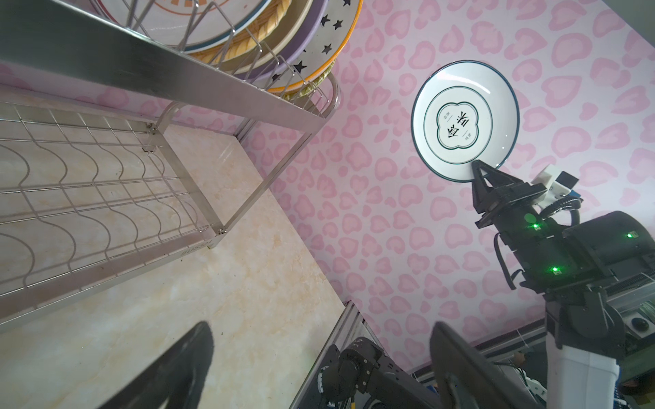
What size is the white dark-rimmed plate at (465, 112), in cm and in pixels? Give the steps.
Real span ≈ 19.3 cm
Edges: (415, 144), (515, 95)
Apparent span = √((515 − 415)² + (144 − 95)²) = 111 px
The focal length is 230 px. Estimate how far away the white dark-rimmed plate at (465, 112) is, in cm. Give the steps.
Depth = focal length × real span ÷ apparent span = 230 × 19.3 ÷ 111 = 40.0 cm
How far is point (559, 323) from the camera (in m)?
0.295
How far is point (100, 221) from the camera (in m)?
0.380
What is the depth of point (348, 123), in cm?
76.5
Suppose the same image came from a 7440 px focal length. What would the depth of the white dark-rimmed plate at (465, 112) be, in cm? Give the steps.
Depth = focal length × real span ÷ apparent span = 7440 × 19.3 ÷ 111 = 1293.6 cm
